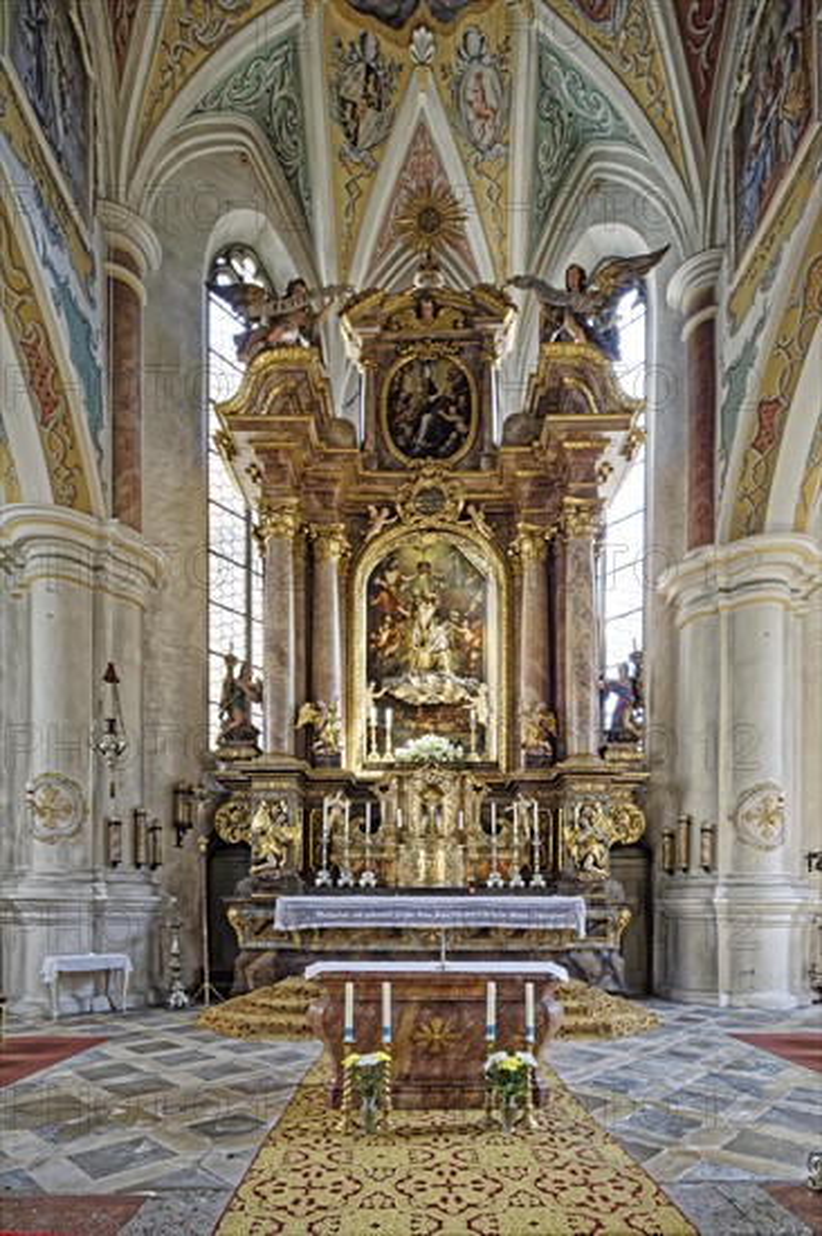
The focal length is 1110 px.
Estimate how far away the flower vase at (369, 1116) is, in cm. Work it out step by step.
Endpoints: (370, 1093), (370, 1134)
Real size ~ 20.6 cm
Apparent size = 1134 - 1093 = 41 px
Distance = focal length * real size / apparent size = 1110 * 20.6 / 41 = 557.7 cm
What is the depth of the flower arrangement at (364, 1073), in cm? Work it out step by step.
Endpoints: (377, 1050), (377, 1103)
Real size ~ 26.6 cm
Apparent size = 1103 - 1050 = 53 px
Distance = focal length * real size / apparent size = 1110 * 26.6 / 53 = 557.1 cm
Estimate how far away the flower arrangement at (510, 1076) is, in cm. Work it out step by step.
Endpoints: (483, 1067), (536, 1067)
Real size ~ 25.7 cm
Apparent size = 536 - 483 = 53 px
Distance = focal length * real size / apparent size = 1110 * 25.7 / 53 = 538.2 cm
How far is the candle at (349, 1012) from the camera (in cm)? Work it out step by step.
Endpoints: (349, 981), (348, 1044)
Real size ~ 32.6 cm
Apparent size = sqrt((349 - 348)**2 + (1044 - 981)**2) = 63 px
Distance = focal length * real size / apparent size = 1110 * 32.6 / 63 = 574.4 cm
